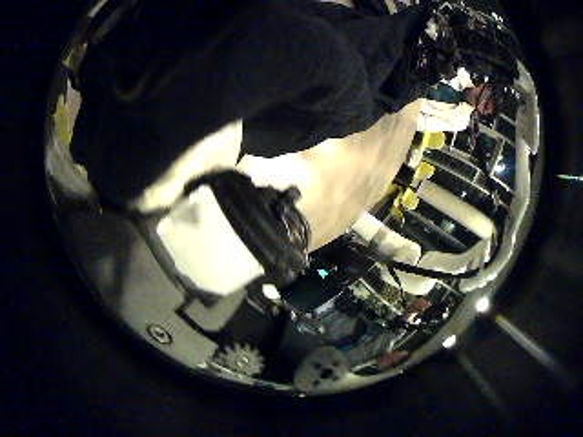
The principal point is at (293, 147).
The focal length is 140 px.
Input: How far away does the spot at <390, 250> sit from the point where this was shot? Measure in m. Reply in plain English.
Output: Looks like 0.343m.
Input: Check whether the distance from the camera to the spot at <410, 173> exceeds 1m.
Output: Yes.
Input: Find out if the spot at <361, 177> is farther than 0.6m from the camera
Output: No.
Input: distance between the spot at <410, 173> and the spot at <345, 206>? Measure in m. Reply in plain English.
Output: They're about 3.353m apart.
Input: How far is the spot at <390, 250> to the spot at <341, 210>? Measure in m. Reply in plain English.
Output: Best guess: 0.315m.
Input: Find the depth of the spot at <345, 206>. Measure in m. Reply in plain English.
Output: The spot at <345, 206> sits about 0.307m away.
